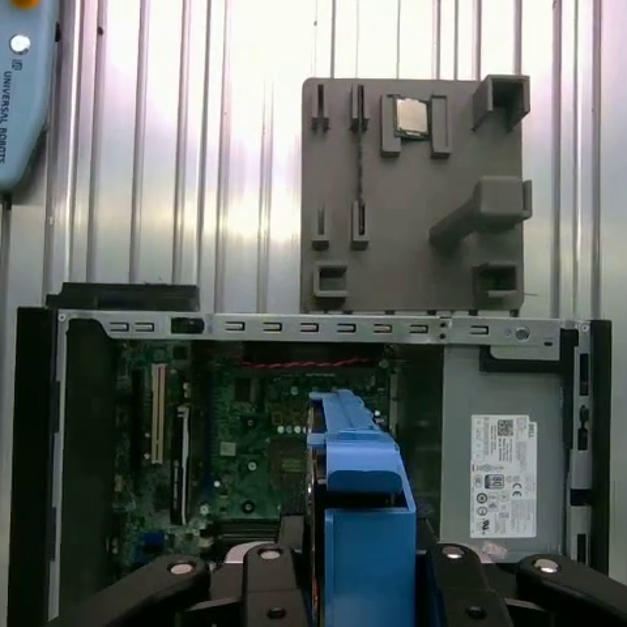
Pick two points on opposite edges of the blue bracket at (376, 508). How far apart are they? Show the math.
Actual span: about 2.1 cm
Edge pixels: (324, 513), (412, 505)
Span in pixels = sqrt((412 - 324)^2 + (513 - 505)^2) = 88 px
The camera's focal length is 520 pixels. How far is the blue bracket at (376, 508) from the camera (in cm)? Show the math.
Distance from the camera = focal length * actual span / span in pixels = 520 * 2.1 / 88 = 12.4 cm
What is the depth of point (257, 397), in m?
0.463
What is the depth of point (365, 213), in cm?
46.4
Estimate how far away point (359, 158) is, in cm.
47.8
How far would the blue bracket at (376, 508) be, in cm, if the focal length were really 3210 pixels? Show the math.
Distance from the camera = focal length * actual span / span in pixels = 3210 * 2.1 / 88 = 76.6 cm
